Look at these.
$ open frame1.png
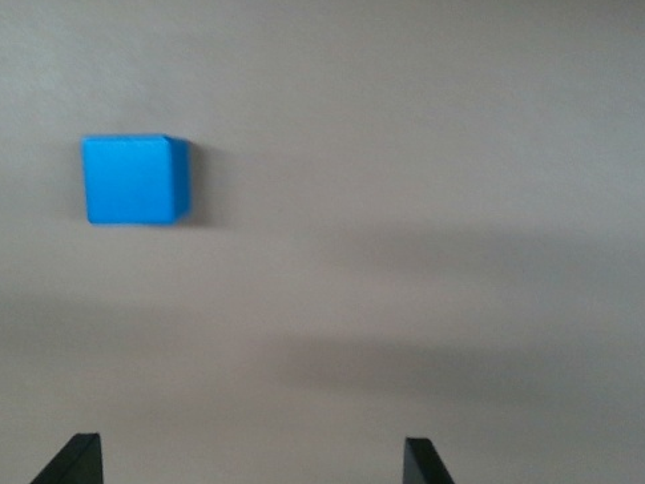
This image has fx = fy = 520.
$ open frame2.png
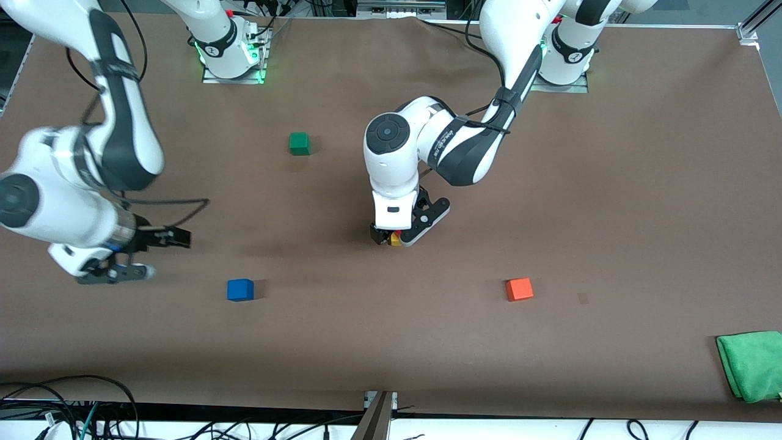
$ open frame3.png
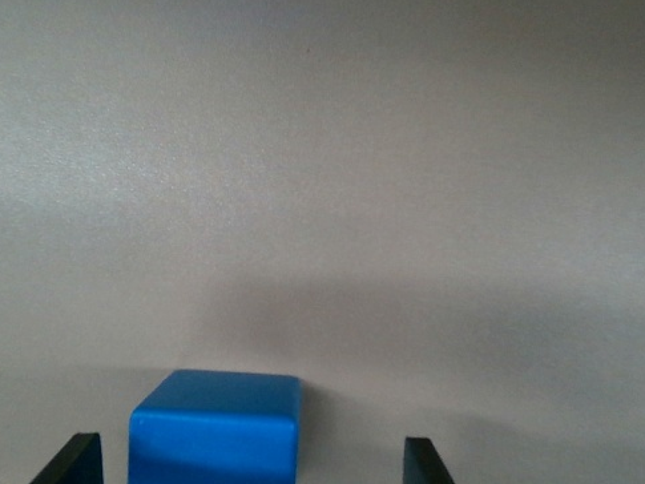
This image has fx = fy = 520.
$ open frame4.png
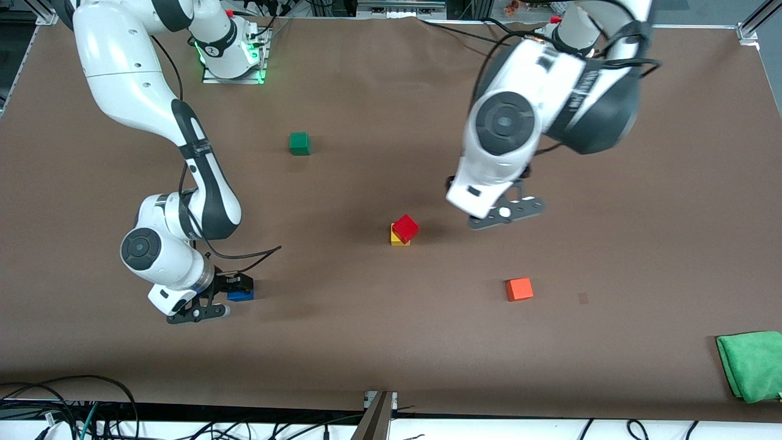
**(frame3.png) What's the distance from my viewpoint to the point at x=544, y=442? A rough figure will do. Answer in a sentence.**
The camera is 193 mm from the point at x=544, y=442.

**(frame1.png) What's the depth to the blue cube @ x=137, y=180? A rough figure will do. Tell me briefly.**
277 mm or so.

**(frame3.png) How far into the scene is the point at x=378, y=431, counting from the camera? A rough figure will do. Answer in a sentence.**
It's about 190 mm away.

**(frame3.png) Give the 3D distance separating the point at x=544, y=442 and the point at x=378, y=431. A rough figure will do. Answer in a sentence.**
I'd say 62 mm.

